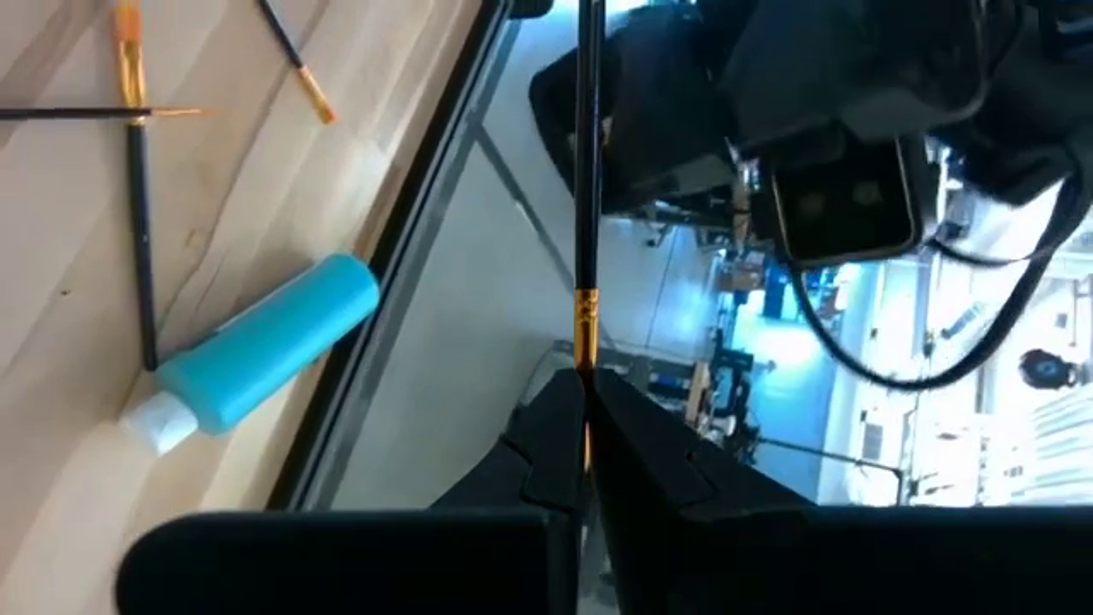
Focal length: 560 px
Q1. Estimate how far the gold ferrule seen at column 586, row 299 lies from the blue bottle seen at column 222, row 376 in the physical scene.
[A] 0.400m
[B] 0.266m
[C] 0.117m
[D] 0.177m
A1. B

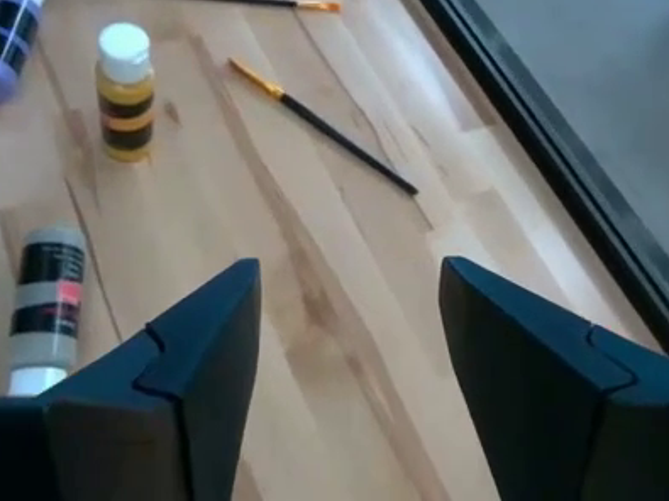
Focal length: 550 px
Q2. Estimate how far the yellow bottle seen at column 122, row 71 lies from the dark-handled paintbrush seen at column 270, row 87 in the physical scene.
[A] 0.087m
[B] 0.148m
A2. B

